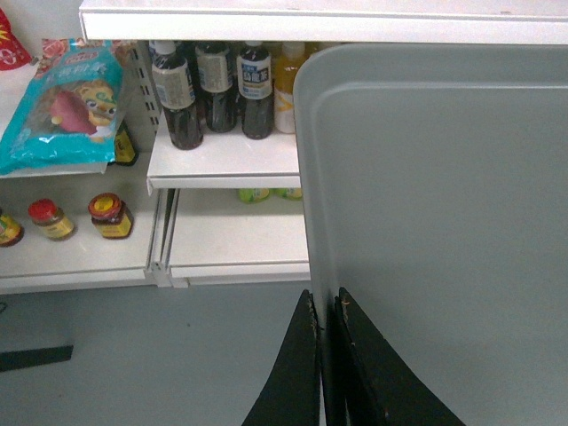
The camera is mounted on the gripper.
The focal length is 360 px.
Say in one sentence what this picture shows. A gripper's dark fingers are in front of a plain grey panel, with white shelves of bottles, jars and a blue bag behind it.
I want to know how far the spot at pixel (373, 381) is from the camera. About 67 mm from the camera.
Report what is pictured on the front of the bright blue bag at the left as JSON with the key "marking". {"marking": "a cartoon character"}
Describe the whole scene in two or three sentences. White store-style shelves hold dark bottles, a few small jars with red or brown lids, and a bright blue bag of packaged goods. A large plain grey panel fills the right side of the view, and a grey floor runs along the bottom. Dark, pointed gripper fingers reach in from the bottom edge.
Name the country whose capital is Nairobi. Kenya
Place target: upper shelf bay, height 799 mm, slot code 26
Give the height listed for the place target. 799 mm
